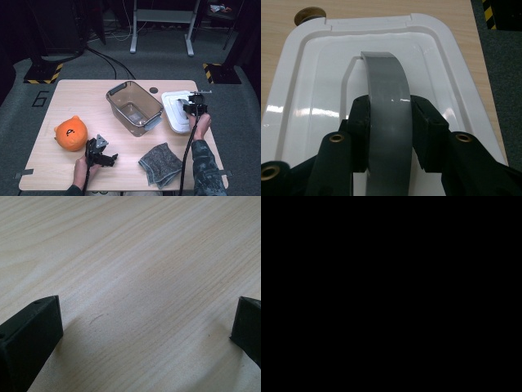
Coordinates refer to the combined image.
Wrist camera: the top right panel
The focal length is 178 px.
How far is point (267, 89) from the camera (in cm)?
21.8
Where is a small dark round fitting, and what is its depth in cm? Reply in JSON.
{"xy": [308, 15], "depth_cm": 28.8}
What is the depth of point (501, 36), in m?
1.087
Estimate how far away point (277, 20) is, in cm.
27.3
